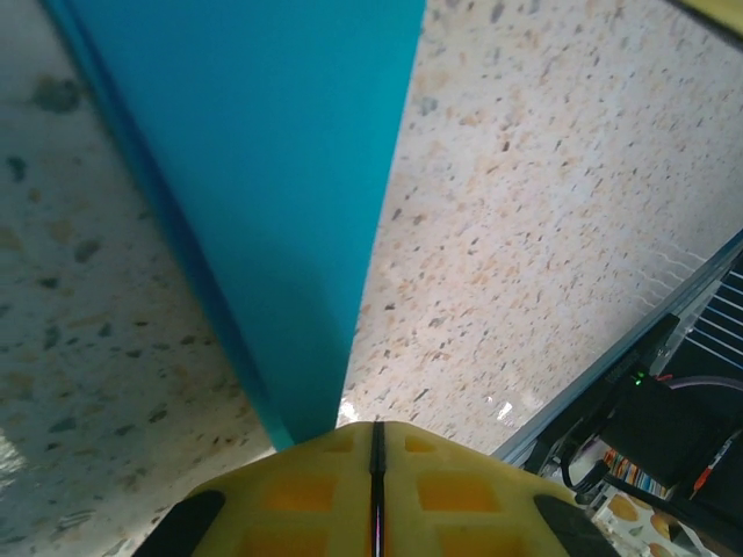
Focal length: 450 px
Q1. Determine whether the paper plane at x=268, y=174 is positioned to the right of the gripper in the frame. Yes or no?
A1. No

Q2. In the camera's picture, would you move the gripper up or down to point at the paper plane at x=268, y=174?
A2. Up

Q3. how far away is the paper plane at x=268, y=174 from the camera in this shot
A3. 5.8 cm

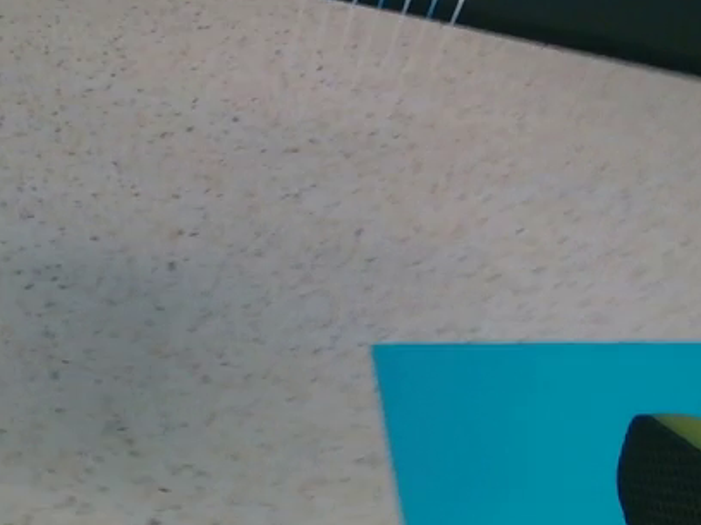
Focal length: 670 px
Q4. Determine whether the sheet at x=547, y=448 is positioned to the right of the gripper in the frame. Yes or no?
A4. Yes

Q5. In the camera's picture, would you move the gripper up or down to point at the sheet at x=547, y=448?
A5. Down

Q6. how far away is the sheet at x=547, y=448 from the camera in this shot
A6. 28.2 cm

